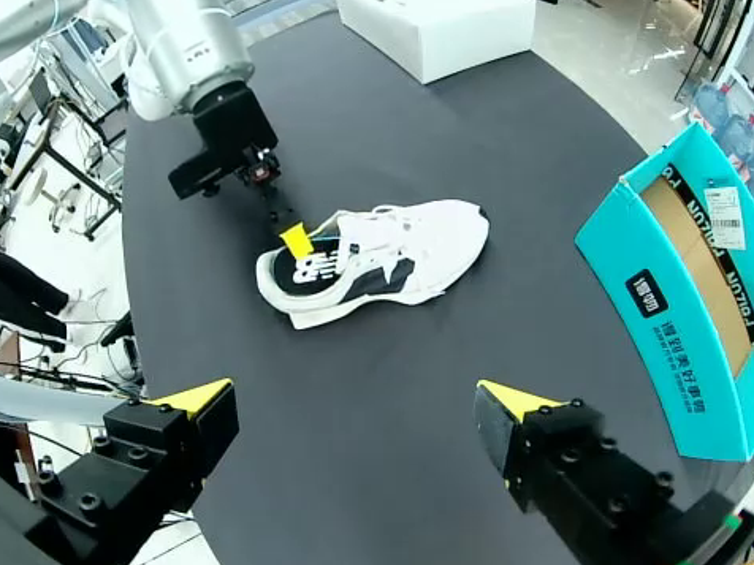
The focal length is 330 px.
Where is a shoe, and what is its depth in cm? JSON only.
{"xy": [380, 258], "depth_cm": 35.9}
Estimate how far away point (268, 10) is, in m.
0.930
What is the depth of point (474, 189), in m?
0.461
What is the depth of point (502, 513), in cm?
29.6
